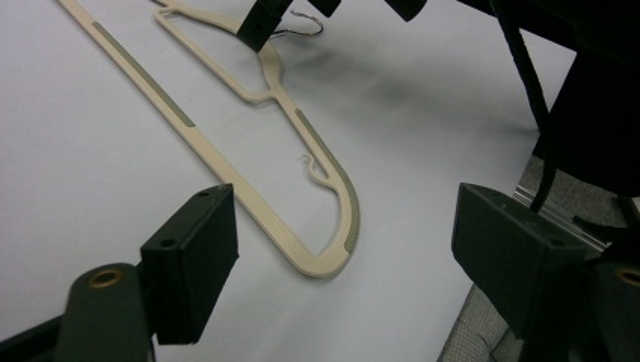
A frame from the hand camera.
pixel (x=293, y=344) distance from lens (centimetres)	15.6
camera depth of pixel (x=295, y=133) (centimetres)	24.5
pixel (x=207, y=284) distance from lens (centimetres)	7.9
pixel (x=215, y=337) camera distance (centimetres)	15.0
distance from camera to pixel (x=43, y=95) (centimetres)	21.8
distance from camera to pixel (x=430, y=112) (centimetres)	30.2
true distance pixel (x=207, y=284) to pixel (x=43, y=95) (centimetres)	22.7
pixel (x=187, y=347) z distance from camera (centimetres)	14.5
